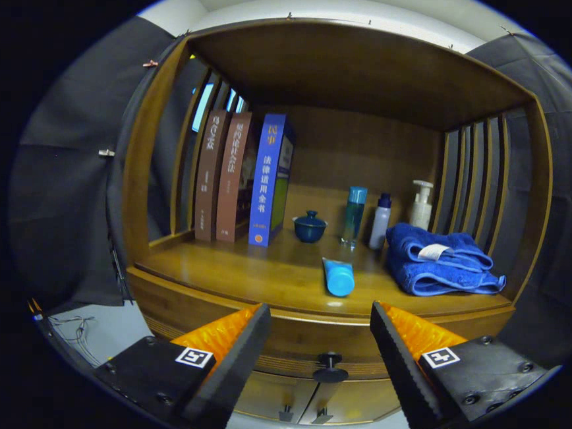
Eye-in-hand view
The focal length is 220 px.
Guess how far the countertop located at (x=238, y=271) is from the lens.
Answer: It's about 0.267 m away.
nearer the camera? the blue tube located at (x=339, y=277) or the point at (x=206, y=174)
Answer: The blue tube located at (x=339, y=277) sits closer.
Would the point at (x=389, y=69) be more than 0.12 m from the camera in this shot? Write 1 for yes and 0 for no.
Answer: 1
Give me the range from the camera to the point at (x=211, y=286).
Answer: It's about 0.215 m away.
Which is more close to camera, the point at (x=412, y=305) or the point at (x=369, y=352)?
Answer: It looks like the point at (x=369, y=352) is nearer.
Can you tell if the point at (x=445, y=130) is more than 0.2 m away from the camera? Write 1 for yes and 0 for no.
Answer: 1
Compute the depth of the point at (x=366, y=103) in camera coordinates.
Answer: I'd estimate 0.417 m.
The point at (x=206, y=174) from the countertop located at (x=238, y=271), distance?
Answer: Somewhere around 0.205 m.
